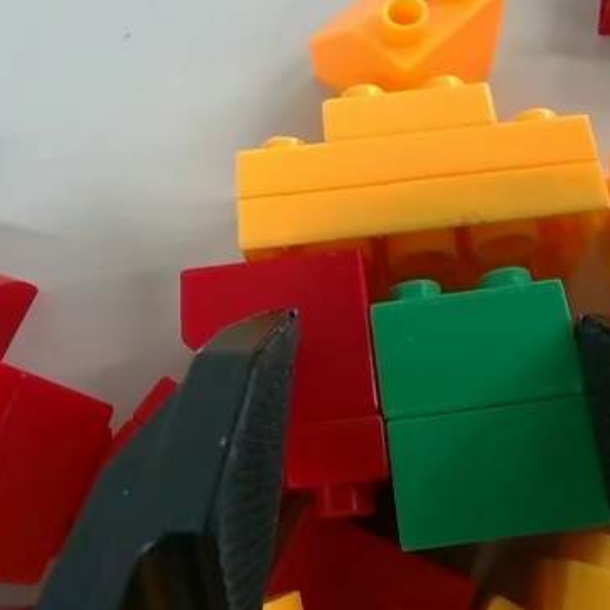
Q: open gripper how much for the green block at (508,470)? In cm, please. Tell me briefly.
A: Best guess: 1.8 cm.
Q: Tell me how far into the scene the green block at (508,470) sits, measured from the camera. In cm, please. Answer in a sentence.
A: The green block at (508,470) sits about 9.4 cm away.
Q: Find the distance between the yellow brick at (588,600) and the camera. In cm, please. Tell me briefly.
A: Somewhere near 9.4 cm.
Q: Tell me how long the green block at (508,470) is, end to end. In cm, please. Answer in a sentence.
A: That's around 2.9 cm.
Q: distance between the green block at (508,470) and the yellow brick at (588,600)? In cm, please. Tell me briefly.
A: Roughly 2.2 cm in a straight line.
